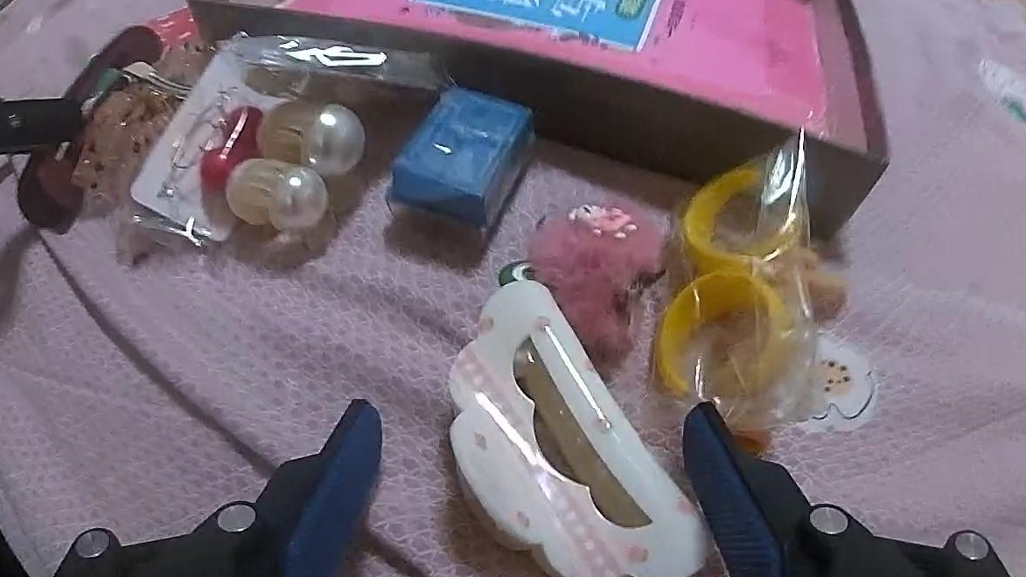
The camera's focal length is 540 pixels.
Please give distance of the bag at x=730, y=306 from the pink fluffy clip at x=599, y=262. Answer: Approximately 38mm.
teleop here, will the blue box fit between the pads at 21mm open? Reply YES or NO. Answer: NO.
What's the z-distance of the pink fluffy clip from the camera? Answer: Approximately 127mm.
